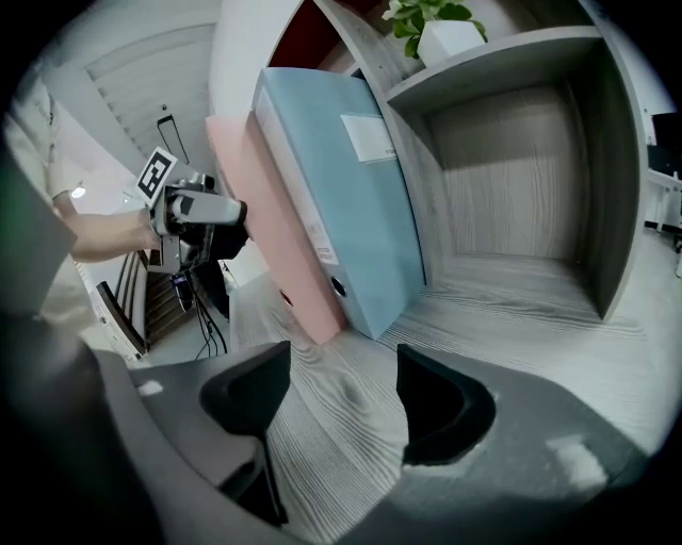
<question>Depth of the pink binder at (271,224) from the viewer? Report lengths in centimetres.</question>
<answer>Approximately 16.1 centimeters.</answer>
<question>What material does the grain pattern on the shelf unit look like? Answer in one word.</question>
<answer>Wood</answer>
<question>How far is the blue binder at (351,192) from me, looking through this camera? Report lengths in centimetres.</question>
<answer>14.8 centimeters or so.</answer>
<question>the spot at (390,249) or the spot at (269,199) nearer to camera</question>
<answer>Pretty sure it's the spot at (269,199).</answer>
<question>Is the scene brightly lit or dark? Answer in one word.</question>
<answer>Bright</answer>
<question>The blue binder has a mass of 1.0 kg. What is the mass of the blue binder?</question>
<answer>1.0 kg</answer>
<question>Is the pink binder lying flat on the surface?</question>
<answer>No, the pink binder is standing upright.</answer>
